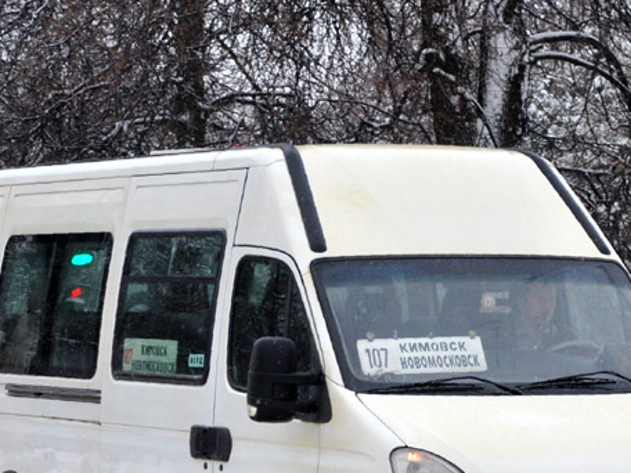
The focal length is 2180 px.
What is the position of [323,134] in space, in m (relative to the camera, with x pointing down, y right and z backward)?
(-1.06, 0.08, -22.77)

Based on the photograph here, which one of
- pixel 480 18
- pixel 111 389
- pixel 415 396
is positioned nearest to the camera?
pixel 415 396

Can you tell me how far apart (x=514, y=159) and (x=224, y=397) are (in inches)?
73.5

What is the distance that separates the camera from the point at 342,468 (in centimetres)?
921

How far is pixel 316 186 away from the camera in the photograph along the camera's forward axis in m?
10.1

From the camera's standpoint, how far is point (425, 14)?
21.4m

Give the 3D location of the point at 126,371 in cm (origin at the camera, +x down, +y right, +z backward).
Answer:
(68, -96, -1103)

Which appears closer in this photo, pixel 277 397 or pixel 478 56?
pixel 277 397

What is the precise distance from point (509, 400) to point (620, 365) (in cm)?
77

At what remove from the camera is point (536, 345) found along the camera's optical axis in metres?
9.77

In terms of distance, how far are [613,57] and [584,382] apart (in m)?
13.7

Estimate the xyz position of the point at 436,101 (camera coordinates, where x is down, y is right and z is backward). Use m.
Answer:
(-1.39, 1.25, -22.47)

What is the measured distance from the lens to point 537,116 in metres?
24.8

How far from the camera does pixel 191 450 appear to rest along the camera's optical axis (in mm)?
10322

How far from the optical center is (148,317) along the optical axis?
10926 millimetres

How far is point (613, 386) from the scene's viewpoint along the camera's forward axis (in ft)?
31.7

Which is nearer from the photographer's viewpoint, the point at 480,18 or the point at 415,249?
the point at 415,249

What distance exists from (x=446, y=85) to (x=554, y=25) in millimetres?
1652

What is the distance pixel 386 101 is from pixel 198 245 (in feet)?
39.2

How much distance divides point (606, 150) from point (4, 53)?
294 inches

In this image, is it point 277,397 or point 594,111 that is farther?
point 594,111

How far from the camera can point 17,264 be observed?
12.4m

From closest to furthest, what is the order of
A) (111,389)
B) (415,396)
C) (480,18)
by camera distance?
(415,396) < (111,389) < (480,18)
